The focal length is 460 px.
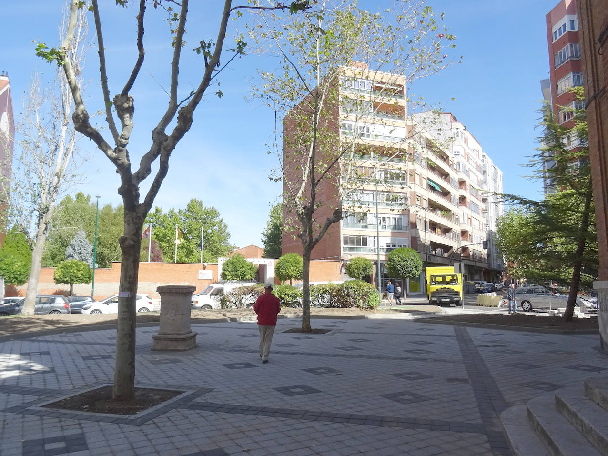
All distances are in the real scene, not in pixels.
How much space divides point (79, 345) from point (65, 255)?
4689 centimetres

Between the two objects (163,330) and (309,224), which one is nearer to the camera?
(163,330)

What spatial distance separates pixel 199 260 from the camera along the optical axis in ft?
214

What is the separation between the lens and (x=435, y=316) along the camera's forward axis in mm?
22487

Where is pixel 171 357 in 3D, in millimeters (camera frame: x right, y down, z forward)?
(-2800, 2735, 9632)

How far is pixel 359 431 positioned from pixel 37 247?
20.0 meters

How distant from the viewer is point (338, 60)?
615 inches

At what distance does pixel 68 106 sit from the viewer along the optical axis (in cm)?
2100

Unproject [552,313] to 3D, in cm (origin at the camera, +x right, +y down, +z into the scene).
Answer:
(1211, 417, 2248)

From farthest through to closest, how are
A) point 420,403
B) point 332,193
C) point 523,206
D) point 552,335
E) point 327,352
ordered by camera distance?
point 332,193 > point 523,206 > point 552,335 > point 327,352 > point 420,403

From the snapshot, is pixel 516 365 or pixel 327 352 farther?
pixel 327 352

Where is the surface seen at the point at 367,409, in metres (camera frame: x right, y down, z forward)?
(0.78, 2.25, 5.70)

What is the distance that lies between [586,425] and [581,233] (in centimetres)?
1274

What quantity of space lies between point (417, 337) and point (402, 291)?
35917mm

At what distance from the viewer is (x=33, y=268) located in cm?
2031

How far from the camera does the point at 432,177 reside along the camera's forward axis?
194 feet

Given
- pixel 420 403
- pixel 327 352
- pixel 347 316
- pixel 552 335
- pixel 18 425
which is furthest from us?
pixel 347 316

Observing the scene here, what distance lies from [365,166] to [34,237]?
1586 centimetres

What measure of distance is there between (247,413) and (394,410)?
180 centimetres

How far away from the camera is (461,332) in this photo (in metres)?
15.1

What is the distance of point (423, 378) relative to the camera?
25.4 ft

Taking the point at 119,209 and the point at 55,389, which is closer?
the point at 55,389

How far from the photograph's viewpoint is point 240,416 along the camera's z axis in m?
5.37
